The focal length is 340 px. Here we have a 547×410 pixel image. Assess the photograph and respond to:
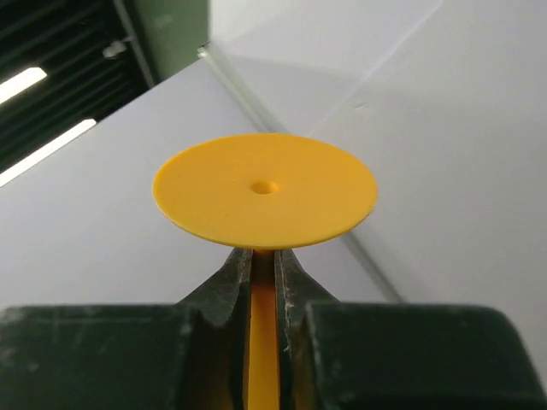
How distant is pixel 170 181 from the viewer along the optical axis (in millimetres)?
108

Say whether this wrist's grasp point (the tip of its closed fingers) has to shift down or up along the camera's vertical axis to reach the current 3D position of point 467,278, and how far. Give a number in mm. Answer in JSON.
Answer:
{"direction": "down", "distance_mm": 93}

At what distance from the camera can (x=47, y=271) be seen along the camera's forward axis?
29.04 inches

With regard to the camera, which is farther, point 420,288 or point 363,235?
point 363,235

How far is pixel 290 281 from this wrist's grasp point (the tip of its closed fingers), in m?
0.054

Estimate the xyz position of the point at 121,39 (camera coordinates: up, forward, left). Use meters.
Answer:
(1.065, 2.092, 0.926)

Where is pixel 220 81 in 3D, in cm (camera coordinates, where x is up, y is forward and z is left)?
(31.7, 83.3, 11.9)

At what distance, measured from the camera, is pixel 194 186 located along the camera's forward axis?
0.107m

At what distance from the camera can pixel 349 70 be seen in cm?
46.4

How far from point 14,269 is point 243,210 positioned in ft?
2.783

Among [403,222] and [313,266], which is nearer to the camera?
[403,222]

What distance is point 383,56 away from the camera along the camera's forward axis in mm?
396

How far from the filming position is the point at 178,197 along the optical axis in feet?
0.331

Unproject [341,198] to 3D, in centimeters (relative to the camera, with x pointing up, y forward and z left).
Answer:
(0.3, 10.3, -2.2)

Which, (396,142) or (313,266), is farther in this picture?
(313,266)

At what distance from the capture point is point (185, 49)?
1.920 meters

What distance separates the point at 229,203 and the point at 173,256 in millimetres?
717

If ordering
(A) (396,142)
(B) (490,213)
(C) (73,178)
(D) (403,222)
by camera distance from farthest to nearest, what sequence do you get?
1. (C) (73,178)
2. (D) (403,222)
3. (A) (396,142)
4. (B) (490,213)

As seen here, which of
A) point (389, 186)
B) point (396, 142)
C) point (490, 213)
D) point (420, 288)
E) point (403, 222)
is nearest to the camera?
point (490, 213)

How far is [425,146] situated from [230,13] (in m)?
0.473

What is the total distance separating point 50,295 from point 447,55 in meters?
0.844

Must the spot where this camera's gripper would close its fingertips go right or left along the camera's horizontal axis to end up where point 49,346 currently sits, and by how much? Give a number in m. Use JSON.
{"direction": "left", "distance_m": 0.019}

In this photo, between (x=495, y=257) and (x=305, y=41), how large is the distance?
412 mm

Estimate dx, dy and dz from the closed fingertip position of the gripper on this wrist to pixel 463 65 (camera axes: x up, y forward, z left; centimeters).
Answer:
(15.4, 16.5, -18.7)

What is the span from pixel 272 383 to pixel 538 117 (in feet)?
1.054

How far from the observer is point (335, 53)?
1.537 ft

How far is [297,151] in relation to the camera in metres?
0.127
